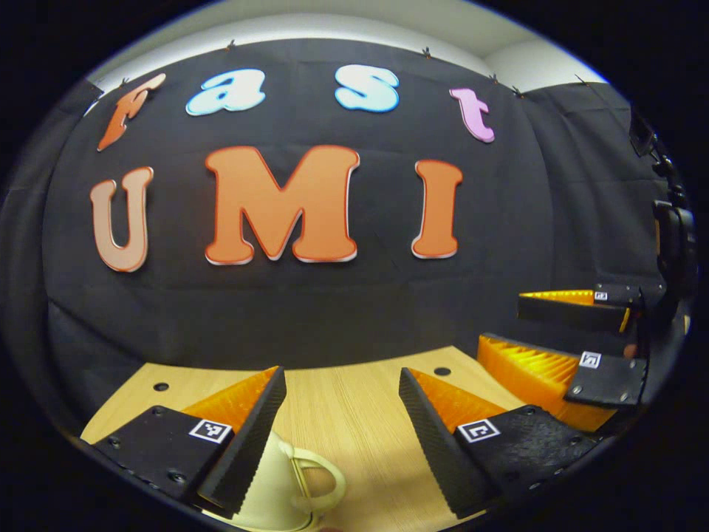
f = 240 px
[request] What distance separates the wooden table at pixel (343, 399) from the spot at pixel (204, 200) (meters)? Roughly is fine.
[reply] approximately 0.69 meters
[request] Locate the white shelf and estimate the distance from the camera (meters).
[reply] not in this picture
[request] What distance separates the black cloth wall at pixel (313, 310) from the camera (meters)? Roughly is fine.
[reply] approximately 0.62 meters
[request] 0.2 meters — is the spot at pixel (370, 202) closer than that to the camera?
[reply] no
